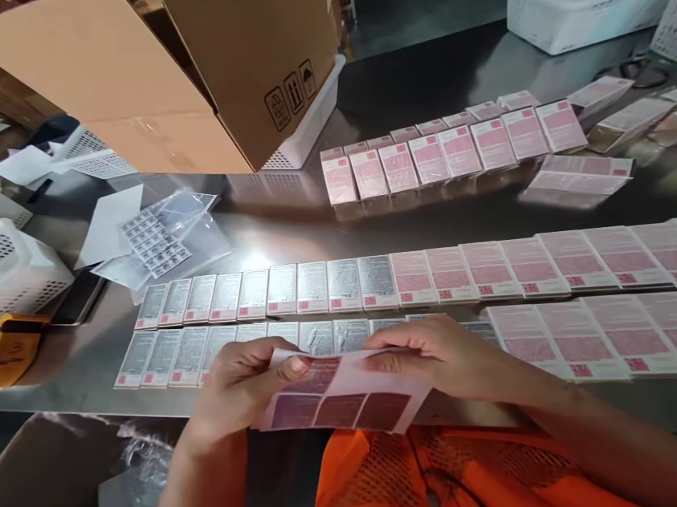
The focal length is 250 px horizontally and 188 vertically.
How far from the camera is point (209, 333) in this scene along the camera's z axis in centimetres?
35.8

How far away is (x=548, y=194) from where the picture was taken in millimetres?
435

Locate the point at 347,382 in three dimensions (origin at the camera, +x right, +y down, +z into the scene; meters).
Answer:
(0.007, 0.151, 0.218)

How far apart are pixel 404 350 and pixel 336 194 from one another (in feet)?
1.16

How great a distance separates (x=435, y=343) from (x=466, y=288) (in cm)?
16.4

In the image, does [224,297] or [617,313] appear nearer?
[617,313]

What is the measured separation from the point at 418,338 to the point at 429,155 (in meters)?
0.40

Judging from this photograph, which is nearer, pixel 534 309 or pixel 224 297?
pixel 534 309

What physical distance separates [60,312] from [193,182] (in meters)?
0.56

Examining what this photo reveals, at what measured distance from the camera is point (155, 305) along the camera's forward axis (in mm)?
410

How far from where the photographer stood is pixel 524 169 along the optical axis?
1.544 feet

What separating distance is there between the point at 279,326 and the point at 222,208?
1.708 ft

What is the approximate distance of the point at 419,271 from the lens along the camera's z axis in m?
0.35

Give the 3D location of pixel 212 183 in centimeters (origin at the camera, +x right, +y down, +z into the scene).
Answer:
(-39.7, -29.1, 78.1)

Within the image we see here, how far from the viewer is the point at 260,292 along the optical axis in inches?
14.93

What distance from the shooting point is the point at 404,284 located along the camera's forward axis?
0.34m

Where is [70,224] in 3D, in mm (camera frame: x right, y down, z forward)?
(-928, -132, 825)

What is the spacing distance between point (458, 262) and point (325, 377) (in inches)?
9.91

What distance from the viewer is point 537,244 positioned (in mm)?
339

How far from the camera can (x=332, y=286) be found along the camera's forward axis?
0.36 m
